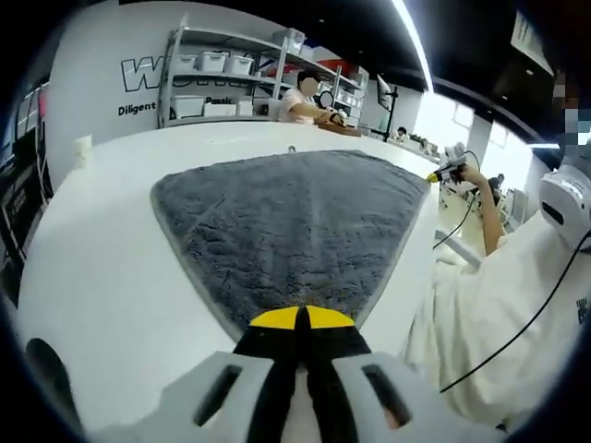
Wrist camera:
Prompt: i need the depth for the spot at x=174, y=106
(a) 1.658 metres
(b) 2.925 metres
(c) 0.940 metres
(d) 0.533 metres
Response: (a) 1.658 metres

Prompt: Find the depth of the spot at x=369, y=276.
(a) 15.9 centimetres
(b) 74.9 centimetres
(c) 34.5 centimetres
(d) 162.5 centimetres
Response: (a) 15.9 centimetres

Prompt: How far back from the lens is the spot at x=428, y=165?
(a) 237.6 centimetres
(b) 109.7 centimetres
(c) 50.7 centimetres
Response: (b) 109.7 centimetres

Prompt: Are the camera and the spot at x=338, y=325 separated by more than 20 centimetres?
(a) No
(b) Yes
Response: (a) No

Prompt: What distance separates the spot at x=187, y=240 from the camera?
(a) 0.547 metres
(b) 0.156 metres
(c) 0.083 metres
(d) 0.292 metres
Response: (b) 0.156 metres

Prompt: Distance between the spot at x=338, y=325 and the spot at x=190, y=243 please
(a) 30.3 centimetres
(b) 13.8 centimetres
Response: (b) 13.8 centimetres

